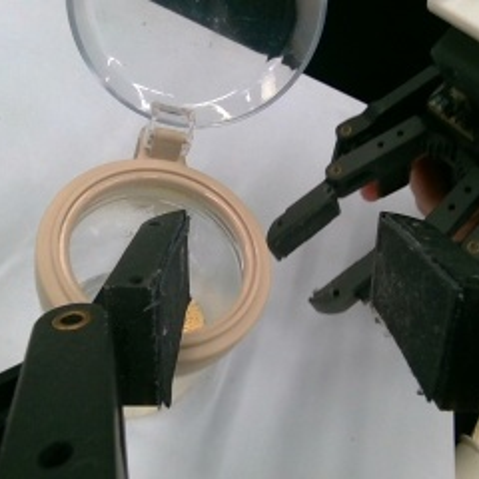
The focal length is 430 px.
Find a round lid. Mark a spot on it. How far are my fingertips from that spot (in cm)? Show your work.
Where the fingertips would meet: at (278, 264), depth: about 11.2 cm
Round lid: at (196, 60), depth: about 15.4 cm
Ahead = object depth - fingertip depth = 15.4 - 11.2 = 4.2 cm
Right of the fingertips: about -2.5 cm
Down from the fingertips: about -7.0 cm
Total distance = sqrt(ahead^2 + right^2 + down^2) = sqrt(4.2^2 + (-2.5)^2 + (-7.0)^2) = 8.5 cm
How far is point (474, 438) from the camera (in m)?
0.28
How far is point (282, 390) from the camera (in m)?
0.23
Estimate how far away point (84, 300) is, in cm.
12.8
